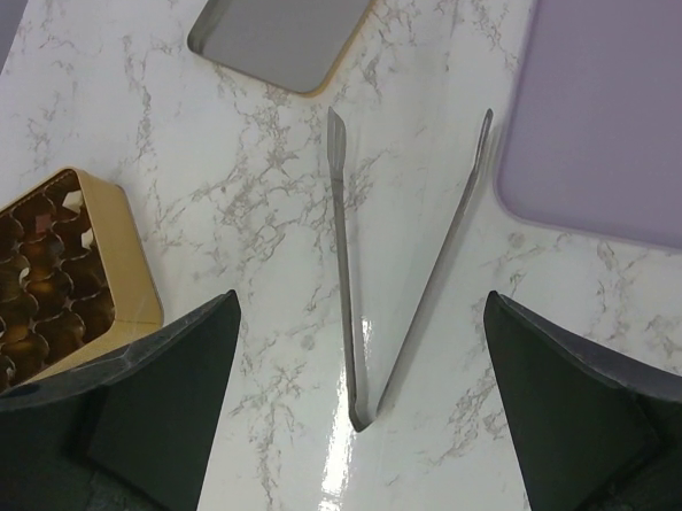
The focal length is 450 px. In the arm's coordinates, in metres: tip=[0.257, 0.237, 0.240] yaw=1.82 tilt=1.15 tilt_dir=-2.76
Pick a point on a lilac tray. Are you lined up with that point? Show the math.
Lilac tray: at (618, 144)
Going straight down, the gripper lands at: (443, 341)
Gap right in the picture ≈ 0.147 m
Gap up in the picture ≈ 0.149 m
Picture right, in the arm's axes = (cos(yaw), sin(yaw)) = (cos(1.82), sin(1.82)) = (-0.247, 0.969)
Picture up, in the arm's axes = (-sin(yaw), cos(yaw)) = (-0.969, -0.247)
Move = gap right × picture right + gap up × picture up = 0.147 × (-0.247, 0.969) + 0.149 × (-0.969, -0.247) = (-0.181, 0.106) m
Goal = tip + move = (0.257, 0.237) + (-0.181, 0.106) = (0.076, 0.343) m
Distance to move = √((-0.181)² + 0.106²) = 0.210 m
Lined up (within 0.02 m)? 0.210 ≥ 0.02, so no
